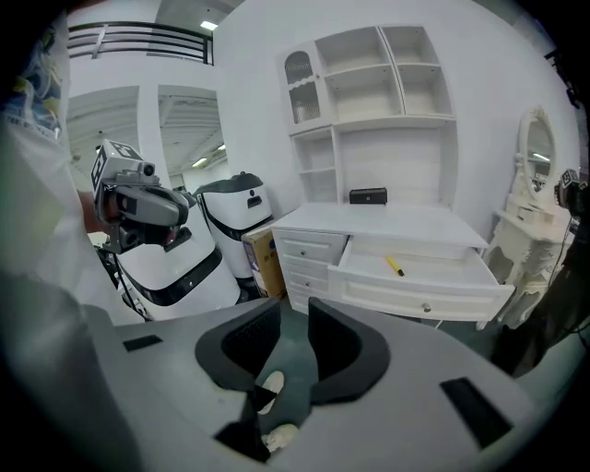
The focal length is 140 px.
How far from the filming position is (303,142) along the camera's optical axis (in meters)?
0.910

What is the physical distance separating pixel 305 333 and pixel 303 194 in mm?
1002

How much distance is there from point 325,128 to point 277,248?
0.755 m

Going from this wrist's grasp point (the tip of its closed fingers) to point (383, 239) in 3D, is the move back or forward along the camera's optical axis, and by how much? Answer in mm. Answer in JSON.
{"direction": "forward", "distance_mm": 372}

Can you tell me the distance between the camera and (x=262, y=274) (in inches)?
36.14

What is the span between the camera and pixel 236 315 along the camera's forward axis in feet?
0.219

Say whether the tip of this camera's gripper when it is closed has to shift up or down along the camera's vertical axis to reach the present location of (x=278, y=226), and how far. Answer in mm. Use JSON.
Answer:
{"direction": "up", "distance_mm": 89}

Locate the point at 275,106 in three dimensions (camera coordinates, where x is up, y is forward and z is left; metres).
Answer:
(1.122, 0.972, 0.185)

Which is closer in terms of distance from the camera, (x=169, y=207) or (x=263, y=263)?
(x=169, y=207)

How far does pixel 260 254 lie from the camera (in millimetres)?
861

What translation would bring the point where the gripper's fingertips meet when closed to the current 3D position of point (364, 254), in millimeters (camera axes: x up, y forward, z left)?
(-43, 469, -310)

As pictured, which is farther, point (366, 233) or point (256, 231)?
point (256, 231)

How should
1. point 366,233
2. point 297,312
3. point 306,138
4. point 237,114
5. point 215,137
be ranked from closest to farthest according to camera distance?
point 366,233, point 306,138, point 297,312, point 237,114, point 215,137

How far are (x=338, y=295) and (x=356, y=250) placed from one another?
274 mm

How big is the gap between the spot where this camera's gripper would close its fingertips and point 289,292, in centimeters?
92.2

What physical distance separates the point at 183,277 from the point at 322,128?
1105mm

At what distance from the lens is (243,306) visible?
8.3 centimetres

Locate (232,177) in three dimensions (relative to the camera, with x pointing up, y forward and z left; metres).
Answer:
(0.436, 0.991, 0.495)

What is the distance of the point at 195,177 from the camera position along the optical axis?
540.4 centimetres

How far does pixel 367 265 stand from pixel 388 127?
34.01 inches

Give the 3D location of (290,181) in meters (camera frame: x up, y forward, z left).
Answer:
(0.484, 1.246, 0.049)

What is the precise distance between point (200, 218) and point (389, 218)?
3.353 feet

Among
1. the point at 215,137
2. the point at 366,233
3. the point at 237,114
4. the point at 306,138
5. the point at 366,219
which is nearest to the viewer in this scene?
the point at 366,233

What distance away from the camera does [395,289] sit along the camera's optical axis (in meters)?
0.305

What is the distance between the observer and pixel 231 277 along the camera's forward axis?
93.9 centimetres

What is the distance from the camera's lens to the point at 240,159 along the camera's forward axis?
145.7 centimetres

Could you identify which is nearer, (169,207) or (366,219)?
(169,207)
